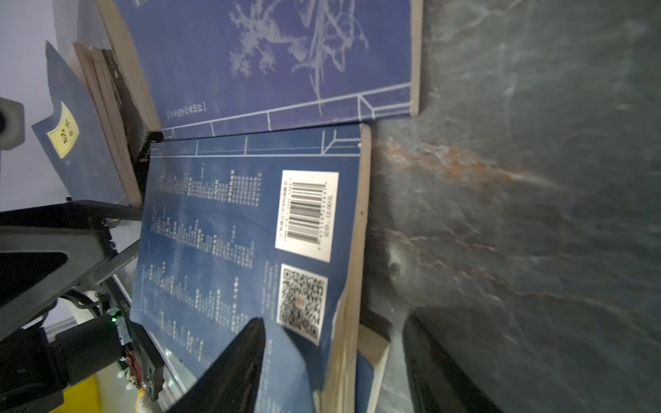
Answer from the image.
Input: If they were exactly equal in size, which would fill more of the frame: the navy book located at (255, 215) or the yellow label located at (63, 135)?
Output: The navy book.
Input: Turn the image a quarter turn counterclockwise. Which of the yellow label located at (63, 135) or the navy book located at (255, 215) would then be further left?
Output: The yellow label.
Input: After a horizontal flip of the image, would the navy book located at (255, 215) sit on the left side of the yellow label located at (63, 135)?
Output: Yes.
Input: An arrow drawn on the photo from the yellow label located at (63, 135) to the navy book located at (255, 215) points which way horizontally, right or left?
Output: Right.
Input: Of the statements the navy book located at (255, 215) is nearer or the yellow label located at (63, 135) is nearer, regarding closeness to the lens, which one holds?
Output: The navy book is nearer.
